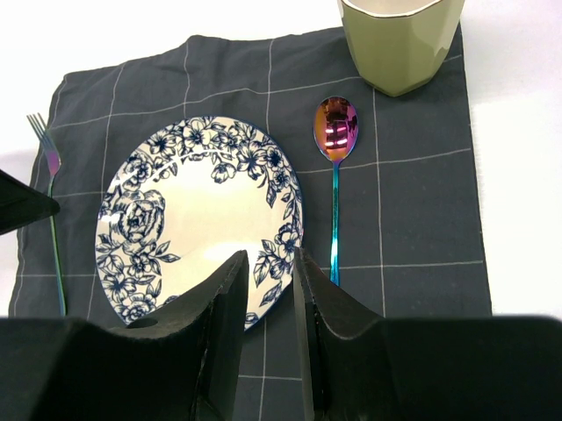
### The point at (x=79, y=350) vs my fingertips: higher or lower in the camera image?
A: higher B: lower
B

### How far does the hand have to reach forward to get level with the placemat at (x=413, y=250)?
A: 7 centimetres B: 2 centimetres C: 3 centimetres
A

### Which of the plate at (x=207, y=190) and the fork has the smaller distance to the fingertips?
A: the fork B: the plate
B

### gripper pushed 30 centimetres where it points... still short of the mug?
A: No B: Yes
A

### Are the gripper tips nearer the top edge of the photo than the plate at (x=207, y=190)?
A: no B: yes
A

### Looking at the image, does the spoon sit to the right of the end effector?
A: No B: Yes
B

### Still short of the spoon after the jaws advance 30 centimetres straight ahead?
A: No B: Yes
A

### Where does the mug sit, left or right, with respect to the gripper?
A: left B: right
B

